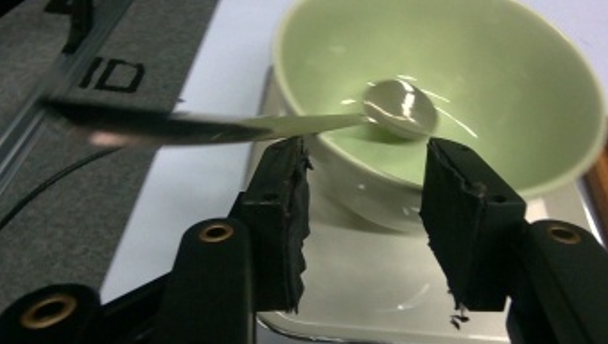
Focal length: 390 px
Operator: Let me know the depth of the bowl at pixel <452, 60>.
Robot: 18.7 cm
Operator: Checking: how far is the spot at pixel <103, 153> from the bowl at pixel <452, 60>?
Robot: 90.4 cm
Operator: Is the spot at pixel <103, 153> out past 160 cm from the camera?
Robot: no
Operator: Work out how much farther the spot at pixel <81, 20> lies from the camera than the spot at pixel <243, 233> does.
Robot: 102.4 cm
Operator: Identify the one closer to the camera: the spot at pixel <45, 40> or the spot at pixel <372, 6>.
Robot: the spot at pixel <372, 6>
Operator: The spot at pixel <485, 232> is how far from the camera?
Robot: 7.1 cm
